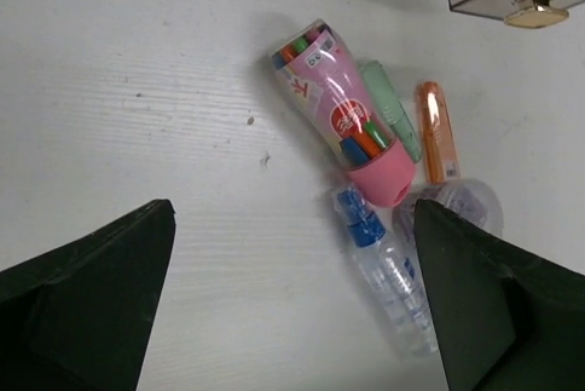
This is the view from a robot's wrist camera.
> Would sliding the gold knob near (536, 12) leftward in the image start closing the horizontal gap to the bottle near (384, 266)?
Yes
> Viewed from the camera, which direction does the gold knob move if it trades places with the bottle near (384, 266): left or right?
Left
